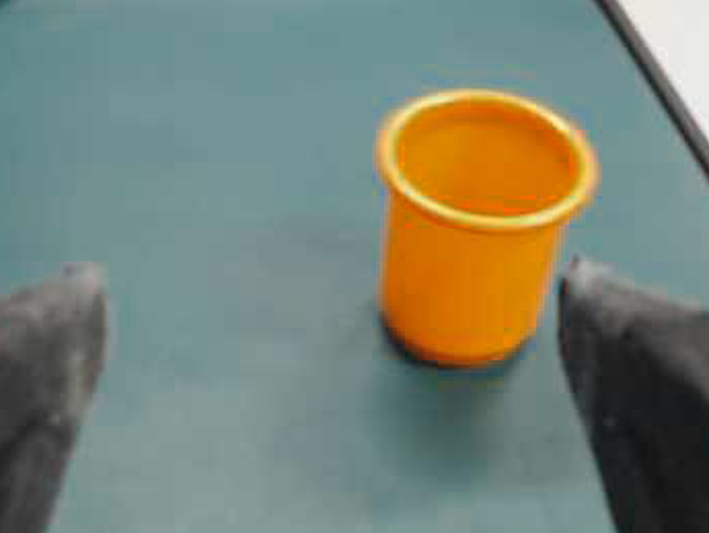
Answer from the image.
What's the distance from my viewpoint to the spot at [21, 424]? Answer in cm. Approximately 13.6 cm.
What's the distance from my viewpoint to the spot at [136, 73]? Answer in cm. Approximately 47.7 cm.
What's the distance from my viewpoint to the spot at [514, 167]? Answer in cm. Approximately 39.4 cm.
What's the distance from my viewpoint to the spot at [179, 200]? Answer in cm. Approximately 42.9 cm.
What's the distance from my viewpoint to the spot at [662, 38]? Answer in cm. Approximately 52.9 cm.
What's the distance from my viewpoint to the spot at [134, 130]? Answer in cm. Approximately 45.4 cm.
